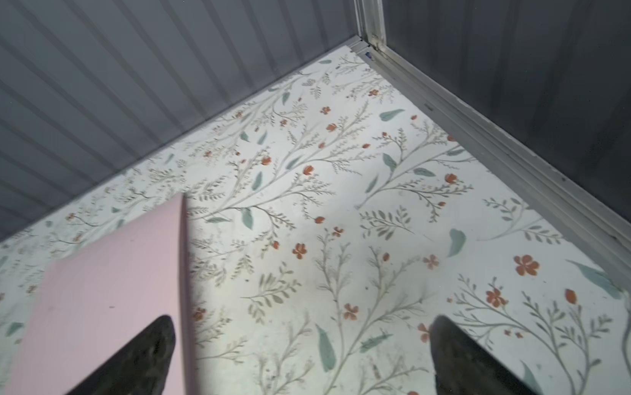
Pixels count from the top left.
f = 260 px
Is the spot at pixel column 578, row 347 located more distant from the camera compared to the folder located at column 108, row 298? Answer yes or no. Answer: no
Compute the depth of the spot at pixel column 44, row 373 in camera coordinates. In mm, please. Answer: It's 301 mm away.
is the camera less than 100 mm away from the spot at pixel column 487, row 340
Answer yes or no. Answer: no
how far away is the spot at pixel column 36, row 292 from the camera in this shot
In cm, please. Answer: 38.6 cm or so.
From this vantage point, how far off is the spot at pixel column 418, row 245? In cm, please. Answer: About 25.0 cm.
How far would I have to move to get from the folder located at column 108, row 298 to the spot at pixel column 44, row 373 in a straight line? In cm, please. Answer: Just about 9.4 cm.
